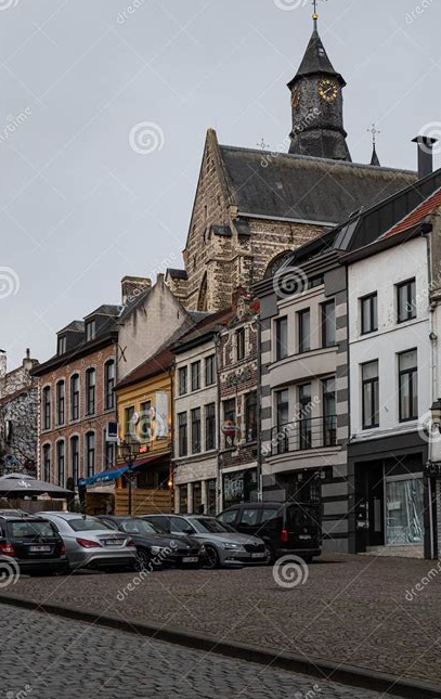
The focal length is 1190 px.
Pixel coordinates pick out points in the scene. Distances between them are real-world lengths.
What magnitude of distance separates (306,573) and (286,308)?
17877mm

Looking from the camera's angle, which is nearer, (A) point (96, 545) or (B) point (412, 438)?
(A) point (96, 545)

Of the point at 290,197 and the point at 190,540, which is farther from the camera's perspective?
the point at 290,197

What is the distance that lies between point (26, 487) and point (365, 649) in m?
26.8

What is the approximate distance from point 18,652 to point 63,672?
1.65 metres

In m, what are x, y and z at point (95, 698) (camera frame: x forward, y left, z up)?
(9.30, 0.98, -2.74)

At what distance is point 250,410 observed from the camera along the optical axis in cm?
4460

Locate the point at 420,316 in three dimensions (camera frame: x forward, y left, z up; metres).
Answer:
(35.78, -6.03, 0.98)

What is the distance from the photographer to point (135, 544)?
1095 inches

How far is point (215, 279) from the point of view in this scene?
62.4 m

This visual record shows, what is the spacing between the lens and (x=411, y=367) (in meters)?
36.3

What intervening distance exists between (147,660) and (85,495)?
42473 mm

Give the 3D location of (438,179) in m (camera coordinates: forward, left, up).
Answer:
(41.22, -7.54, 5.89)

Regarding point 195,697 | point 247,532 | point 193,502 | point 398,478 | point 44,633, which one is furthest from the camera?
point 193,502

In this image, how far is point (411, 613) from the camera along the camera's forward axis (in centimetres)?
1619

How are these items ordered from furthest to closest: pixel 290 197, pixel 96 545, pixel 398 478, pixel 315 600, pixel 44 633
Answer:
pixel 290 197, pixel 398 478, pixel 96 545, pixel 315 600, pixel 44 633

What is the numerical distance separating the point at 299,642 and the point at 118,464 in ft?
136

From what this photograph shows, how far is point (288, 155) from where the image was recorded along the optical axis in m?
69.2

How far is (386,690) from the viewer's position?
9.99m

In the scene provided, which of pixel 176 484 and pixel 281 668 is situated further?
pixel 176 484

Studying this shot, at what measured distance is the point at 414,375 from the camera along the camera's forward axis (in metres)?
36.1

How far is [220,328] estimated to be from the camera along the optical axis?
4708 centimetres

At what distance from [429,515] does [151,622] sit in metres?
21.1
